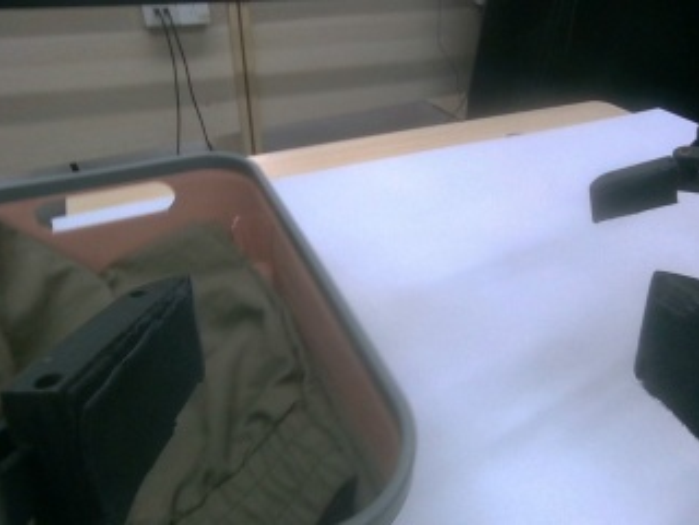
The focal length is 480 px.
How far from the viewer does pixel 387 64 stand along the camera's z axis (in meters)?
1.713

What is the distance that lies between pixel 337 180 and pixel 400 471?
0.370 metres

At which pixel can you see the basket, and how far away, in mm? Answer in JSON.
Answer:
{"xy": [346, 329], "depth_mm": 205}

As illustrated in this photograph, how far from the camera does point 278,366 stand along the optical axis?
0.244m

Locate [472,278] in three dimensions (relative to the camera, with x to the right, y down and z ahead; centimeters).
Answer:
(9.8, 1.3, 37.3)

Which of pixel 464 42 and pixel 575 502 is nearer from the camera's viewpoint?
pixel 575 502

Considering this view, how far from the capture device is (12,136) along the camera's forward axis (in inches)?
49.89

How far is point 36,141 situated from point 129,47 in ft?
1.167

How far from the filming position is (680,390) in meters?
0.078

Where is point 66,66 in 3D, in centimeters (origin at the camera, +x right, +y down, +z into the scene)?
(-72.4, -50.2, 124.2)

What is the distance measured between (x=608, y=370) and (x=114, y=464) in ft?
1.028

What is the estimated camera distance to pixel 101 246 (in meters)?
0.331

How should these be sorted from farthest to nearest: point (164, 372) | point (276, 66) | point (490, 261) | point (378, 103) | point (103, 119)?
point (378, 103), point (276, 66), point (103, 119), point (490, 261), point (164, 372)

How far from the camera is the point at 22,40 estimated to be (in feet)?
3.846

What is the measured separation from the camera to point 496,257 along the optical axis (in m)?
0.396

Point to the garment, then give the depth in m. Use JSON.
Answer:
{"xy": [234, 359], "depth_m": 0.253}

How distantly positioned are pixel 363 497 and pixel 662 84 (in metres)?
1.573

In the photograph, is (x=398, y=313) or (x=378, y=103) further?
(x=378, y=103)

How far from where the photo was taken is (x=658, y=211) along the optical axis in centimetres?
46.4
